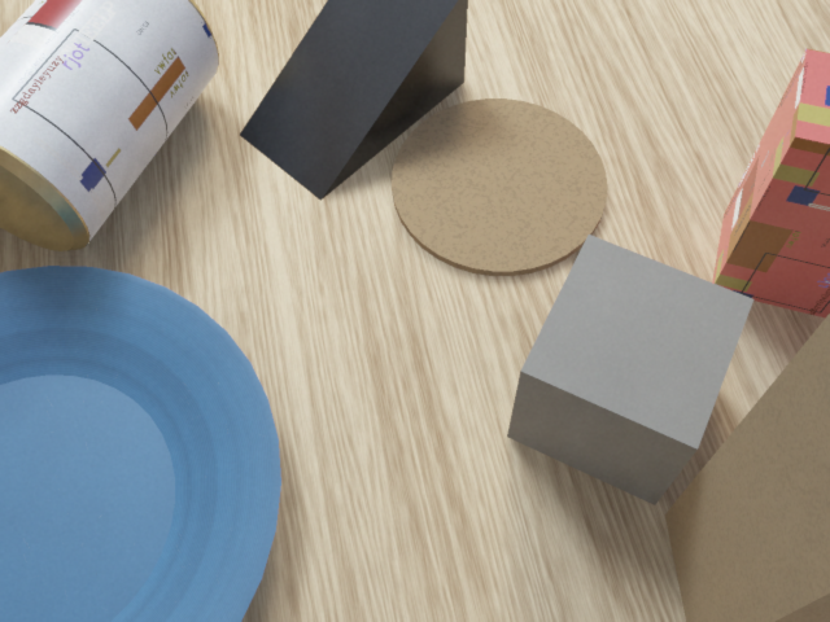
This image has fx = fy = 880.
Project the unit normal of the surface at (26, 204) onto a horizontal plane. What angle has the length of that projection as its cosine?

0 deg.

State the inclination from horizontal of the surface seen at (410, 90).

90 deg.

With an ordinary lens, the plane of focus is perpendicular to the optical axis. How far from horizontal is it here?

29 deg.

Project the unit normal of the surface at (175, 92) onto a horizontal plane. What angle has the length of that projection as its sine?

87 deg.

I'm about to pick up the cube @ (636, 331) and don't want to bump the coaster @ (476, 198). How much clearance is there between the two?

2 cm.

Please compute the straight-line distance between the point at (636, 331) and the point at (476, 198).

12 cm.

